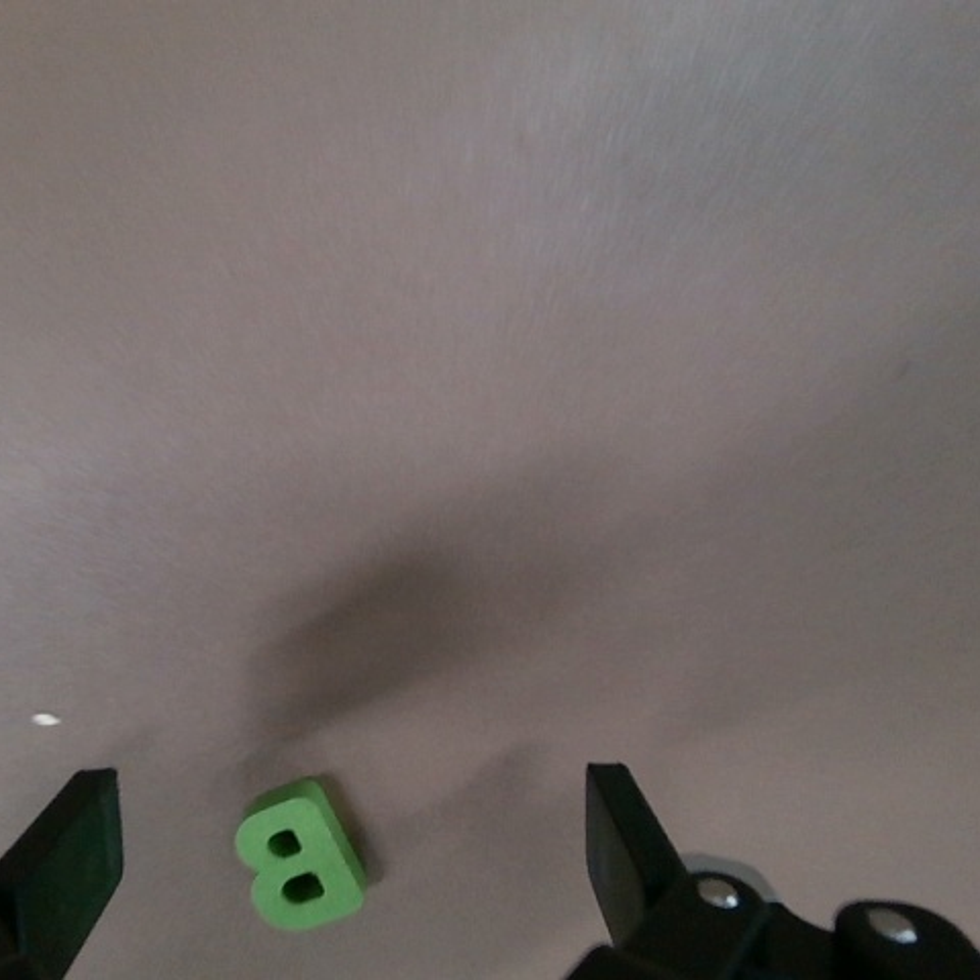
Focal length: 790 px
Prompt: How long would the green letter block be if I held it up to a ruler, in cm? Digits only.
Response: 3.4

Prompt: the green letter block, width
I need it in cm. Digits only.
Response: 2.2

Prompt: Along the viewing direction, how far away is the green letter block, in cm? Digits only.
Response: 18.3

